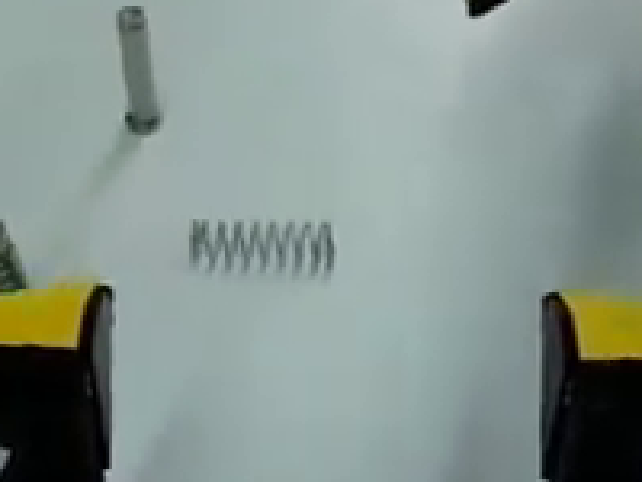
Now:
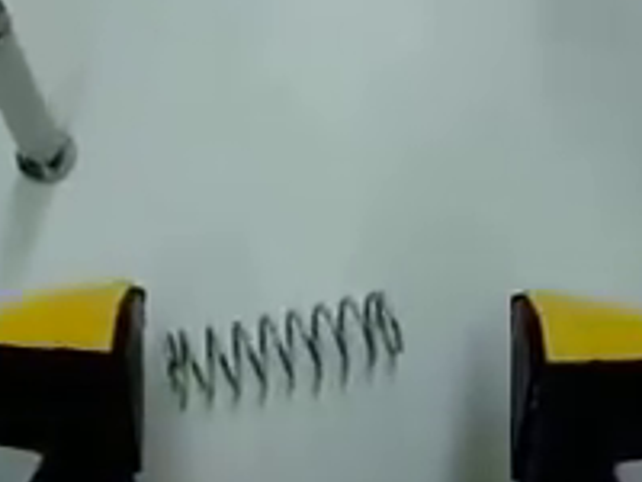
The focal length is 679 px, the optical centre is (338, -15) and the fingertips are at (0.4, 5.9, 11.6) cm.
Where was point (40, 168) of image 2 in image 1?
[139, 125]
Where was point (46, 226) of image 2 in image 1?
[130, 167]
